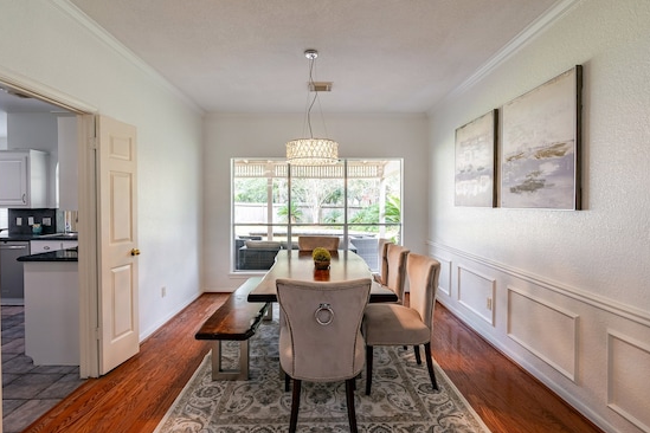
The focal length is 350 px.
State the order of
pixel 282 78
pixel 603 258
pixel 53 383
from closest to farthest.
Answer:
1. pixel 603 258
2. pixel 53 383
3. pixel 282 78

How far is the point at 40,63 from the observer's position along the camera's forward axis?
2041 millimetres

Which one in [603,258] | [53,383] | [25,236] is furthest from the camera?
[25,236]

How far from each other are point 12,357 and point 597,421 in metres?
4.32

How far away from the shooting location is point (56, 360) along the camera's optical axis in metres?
2.76

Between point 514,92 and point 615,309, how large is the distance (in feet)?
5.83

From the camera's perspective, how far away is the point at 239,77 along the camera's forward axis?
137 inches

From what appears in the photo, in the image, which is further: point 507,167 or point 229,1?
point 507,167

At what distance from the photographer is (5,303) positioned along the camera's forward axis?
4254 millimetres

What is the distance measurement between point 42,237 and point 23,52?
3.23 metres

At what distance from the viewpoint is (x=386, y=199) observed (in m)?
5.16

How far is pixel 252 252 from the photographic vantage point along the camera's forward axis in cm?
512

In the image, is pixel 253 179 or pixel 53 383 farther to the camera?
pixel 253 179

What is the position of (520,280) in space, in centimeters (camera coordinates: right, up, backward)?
(155, -51, -282)

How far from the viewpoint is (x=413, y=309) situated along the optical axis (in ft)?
8.96

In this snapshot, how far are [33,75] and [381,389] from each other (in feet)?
9.91

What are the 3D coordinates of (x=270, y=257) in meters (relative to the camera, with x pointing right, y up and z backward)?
(-0.82, -0.60, -5.16)

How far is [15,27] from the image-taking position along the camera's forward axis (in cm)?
187

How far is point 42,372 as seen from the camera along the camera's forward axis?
8.76 feet

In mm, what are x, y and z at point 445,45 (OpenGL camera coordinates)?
(986, 1407, -2822)

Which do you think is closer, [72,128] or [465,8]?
[465,8]

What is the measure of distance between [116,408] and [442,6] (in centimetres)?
337

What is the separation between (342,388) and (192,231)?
301 centimetres
